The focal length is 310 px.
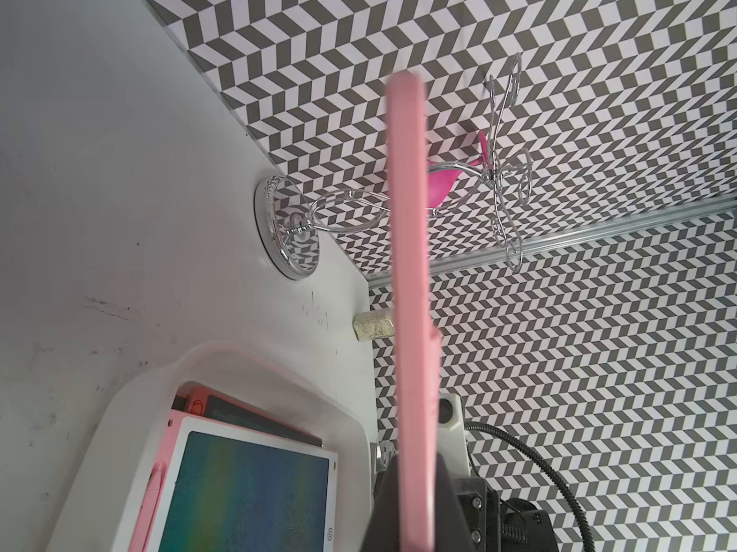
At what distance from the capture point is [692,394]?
60.6 centimetres

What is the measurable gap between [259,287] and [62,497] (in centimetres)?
28.3

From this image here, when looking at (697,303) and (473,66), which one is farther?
(697,303)

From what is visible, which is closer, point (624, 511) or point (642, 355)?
point (624, 511)

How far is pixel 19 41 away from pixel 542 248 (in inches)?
35.09

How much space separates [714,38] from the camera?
390 millimetres

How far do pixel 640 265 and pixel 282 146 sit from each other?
0.846 m

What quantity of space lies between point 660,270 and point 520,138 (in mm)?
527

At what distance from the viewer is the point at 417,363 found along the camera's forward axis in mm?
55

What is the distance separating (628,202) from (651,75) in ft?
1.111

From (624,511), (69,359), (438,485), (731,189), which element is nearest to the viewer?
(438,485)

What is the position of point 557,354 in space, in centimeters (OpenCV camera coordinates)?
(45.6, 17.8, 72.5)

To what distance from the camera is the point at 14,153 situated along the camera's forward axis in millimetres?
231

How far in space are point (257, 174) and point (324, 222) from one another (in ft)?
0.652

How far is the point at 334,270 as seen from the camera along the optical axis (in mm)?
729

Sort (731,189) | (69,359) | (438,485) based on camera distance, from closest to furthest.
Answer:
(438,485), (69,359), (731,189)

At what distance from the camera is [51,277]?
0.231 metres

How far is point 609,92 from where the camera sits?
1.488 ft

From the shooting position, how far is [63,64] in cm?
27.8

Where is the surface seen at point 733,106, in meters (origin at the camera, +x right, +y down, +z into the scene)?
(0.585, -0.257, 0.478)

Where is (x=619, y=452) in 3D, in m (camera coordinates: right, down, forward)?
(0.527, 0.349, 0.612)

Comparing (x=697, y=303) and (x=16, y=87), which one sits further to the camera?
(x=697, y=303)

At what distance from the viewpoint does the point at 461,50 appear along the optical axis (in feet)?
1.312
